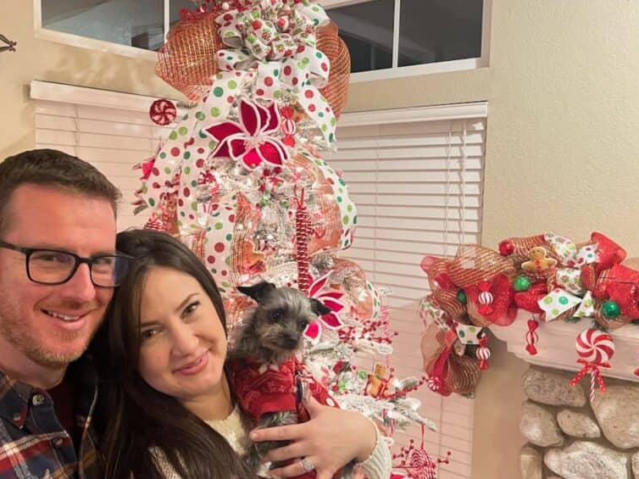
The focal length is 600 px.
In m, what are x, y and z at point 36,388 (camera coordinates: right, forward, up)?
(-0.47, 0.97, -0.25)

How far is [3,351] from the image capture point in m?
0.96

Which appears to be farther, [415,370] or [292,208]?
[415,370]

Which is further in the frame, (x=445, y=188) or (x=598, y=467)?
(x=445, y=188)

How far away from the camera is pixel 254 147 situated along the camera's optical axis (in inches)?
71.2

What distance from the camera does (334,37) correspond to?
86.4 inches

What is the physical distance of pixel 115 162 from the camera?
251 cm

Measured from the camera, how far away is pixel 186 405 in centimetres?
115

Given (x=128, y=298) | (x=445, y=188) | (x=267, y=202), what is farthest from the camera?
(x=445, y=188)

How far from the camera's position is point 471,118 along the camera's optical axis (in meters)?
2.73

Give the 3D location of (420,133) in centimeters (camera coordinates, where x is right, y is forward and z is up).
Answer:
(48, 292, 51)

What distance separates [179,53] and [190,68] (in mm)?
57

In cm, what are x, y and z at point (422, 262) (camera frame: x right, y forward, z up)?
(44, 260, -10)

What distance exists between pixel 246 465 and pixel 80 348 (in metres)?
0.40

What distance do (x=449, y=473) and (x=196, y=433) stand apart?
2.15 meters

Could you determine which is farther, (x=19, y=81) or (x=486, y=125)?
(x=486, y=125)

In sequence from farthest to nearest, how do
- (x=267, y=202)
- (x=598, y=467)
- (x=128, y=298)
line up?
(x=598, y=467), (x=267, y=202), (x=128, y=298)

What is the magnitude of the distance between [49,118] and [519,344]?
2.05m

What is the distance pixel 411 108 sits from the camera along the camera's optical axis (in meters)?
2.90

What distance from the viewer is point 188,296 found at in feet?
3.63

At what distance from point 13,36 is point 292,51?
1.05 meters

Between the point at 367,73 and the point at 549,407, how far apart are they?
179 cm

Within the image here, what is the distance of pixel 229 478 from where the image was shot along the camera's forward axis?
1.04 m
